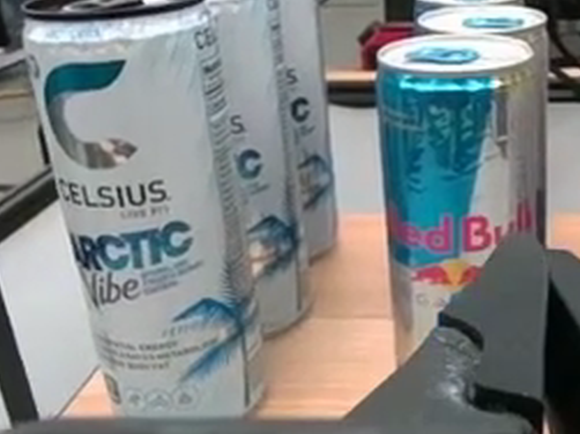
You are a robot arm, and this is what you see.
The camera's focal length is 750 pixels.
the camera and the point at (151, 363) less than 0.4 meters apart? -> yes
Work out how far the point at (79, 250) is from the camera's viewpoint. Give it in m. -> 0.272 meters
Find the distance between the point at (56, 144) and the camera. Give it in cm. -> 25.4 centimeters
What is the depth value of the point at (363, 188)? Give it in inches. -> 21.0 inches
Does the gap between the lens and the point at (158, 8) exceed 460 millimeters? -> no
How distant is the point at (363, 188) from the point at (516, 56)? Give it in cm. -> 30.3 centimeters
